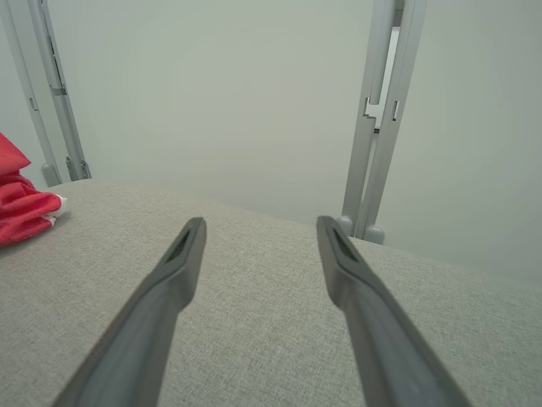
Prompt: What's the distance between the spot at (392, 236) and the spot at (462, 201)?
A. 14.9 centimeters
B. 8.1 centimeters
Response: A. 14.9 centimeters

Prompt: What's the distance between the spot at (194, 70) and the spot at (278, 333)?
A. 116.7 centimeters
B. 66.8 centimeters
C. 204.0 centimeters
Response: B. 66.8 centimeters

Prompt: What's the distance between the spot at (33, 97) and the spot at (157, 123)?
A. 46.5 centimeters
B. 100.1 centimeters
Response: A. 46.5 centimeters

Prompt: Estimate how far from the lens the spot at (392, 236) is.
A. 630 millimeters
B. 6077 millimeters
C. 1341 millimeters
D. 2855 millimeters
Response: A. 630 millimeters

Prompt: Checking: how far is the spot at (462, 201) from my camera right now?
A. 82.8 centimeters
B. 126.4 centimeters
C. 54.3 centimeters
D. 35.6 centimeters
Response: C. 54.3 centimeters

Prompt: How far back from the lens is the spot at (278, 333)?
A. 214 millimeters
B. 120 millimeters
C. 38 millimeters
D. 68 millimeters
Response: A. 214 millimeters

